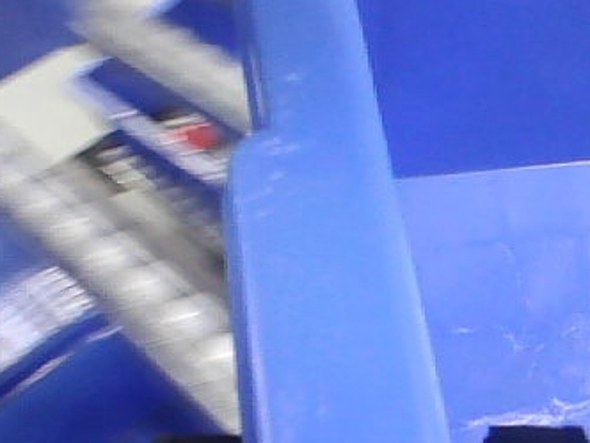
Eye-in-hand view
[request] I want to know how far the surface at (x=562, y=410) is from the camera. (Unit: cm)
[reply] 27.1 cm
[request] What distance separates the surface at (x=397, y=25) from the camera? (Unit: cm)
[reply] 27.1 cm
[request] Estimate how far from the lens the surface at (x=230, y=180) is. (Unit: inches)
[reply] 4.7 in
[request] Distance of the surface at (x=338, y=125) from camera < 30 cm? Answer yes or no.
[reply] yes
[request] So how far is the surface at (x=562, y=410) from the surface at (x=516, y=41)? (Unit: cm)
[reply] 11.7 cm
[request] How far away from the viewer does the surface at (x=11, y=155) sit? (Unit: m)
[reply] 0.618 m
